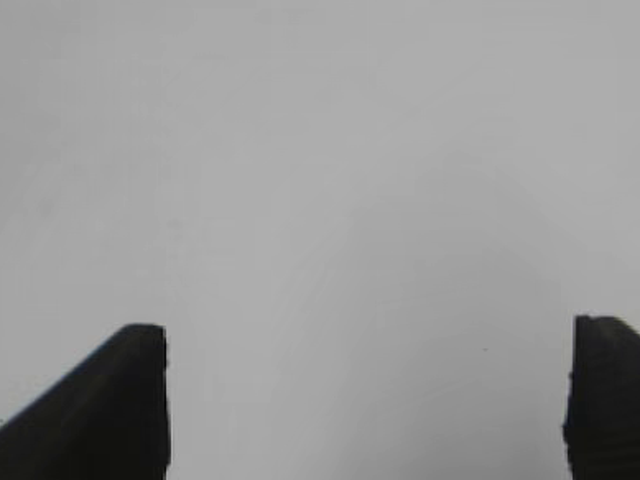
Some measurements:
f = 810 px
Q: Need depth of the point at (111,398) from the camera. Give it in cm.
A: 9.8 cm.
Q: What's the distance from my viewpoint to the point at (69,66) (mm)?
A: 496 mm.
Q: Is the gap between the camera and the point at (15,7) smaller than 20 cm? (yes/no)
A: No.
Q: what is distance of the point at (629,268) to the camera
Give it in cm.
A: 40.0 cm.
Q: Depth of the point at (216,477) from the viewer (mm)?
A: 354 mm.
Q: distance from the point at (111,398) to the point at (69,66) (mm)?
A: 435 mm.
